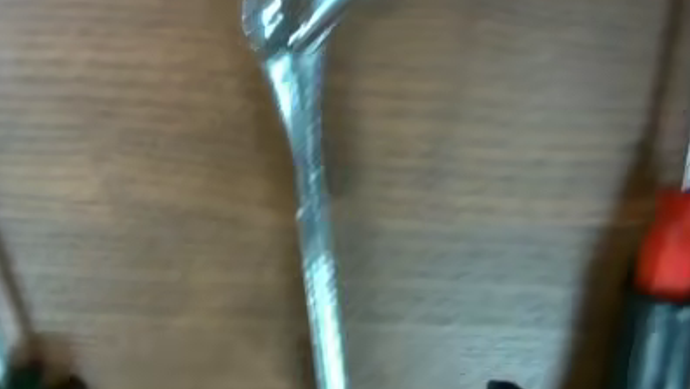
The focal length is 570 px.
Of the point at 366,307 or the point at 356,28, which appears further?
the point at 366,307

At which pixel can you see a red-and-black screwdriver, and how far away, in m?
(678, 264), 0.134 m

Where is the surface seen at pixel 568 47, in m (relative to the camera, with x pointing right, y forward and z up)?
(0.047, 0.126, 0.031)

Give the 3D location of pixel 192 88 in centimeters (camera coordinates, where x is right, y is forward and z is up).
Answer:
(-3.2, 11.6, 2.2)

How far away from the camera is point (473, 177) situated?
13.2 cm

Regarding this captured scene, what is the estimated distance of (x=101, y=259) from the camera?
4.88 inches

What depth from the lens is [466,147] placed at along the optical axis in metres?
0.13

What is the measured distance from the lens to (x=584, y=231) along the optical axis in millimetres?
142

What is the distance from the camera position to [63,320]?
127 millimetres

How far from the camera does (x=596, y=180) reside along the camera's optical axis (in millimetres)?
138

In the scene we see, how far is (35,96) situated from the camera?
0.363 feet

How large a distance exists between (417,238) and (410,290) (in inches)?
0.54

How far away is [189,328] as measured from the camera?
0.13 m

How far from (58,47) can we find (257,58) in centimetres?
4.0

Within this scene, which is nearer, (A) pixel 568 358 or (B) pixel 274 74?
(B) pixel 274 74

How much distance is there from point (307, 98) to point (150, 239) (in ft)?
0.16

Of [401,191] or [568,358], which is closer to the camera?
[401,191]

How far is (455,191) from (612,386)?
0.07 m
